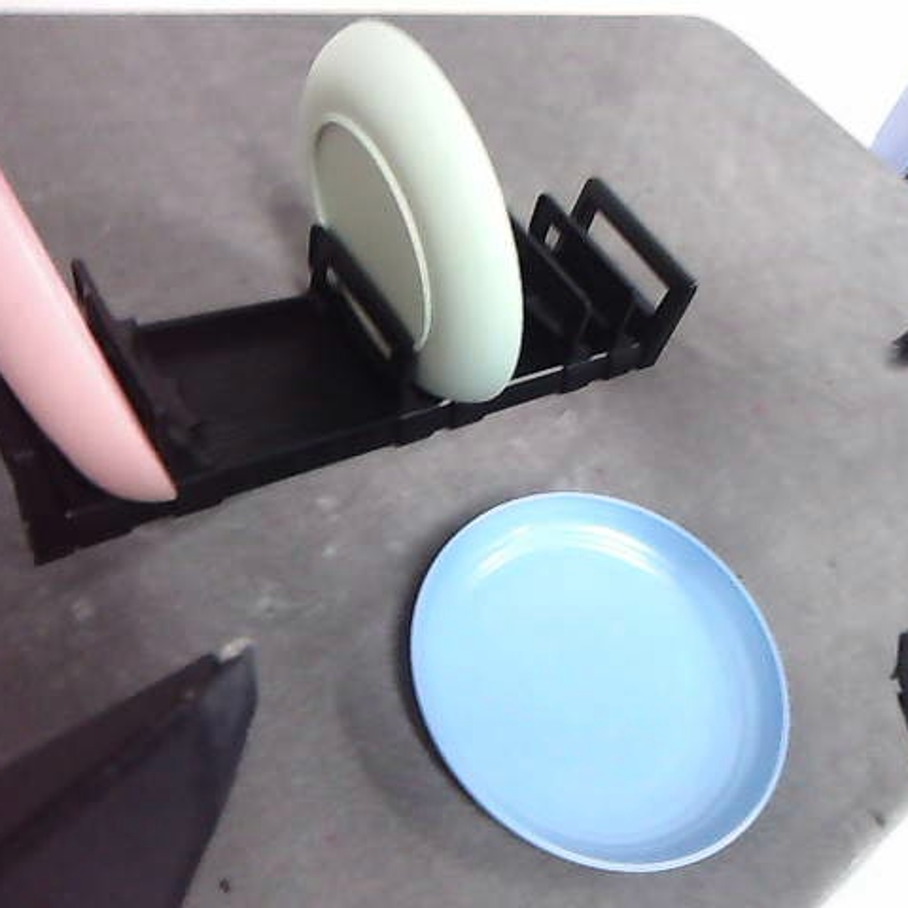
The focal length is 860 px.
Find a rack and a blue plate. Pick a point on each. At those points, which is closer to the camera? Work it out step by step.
Rack: pixel (337, 386), depth ≈ 50.9 cm
Blue plate: pixel (600, 674), depth ≈ 45.2 cm
Compare the depths: 45.2 < 50.9
Answer: blue plate
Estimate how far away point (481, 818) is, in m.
0.39
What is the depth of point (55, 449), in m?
0.35
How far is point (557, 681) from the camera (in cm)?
44.0
